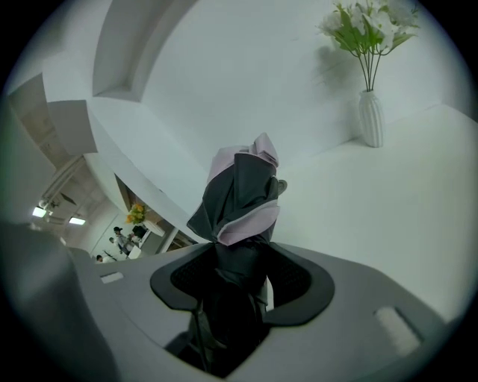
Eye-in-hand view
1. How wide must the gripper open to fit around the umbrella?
Approximately 7.5cm.
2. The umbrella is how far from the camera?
I'd estimate 9.9cm.
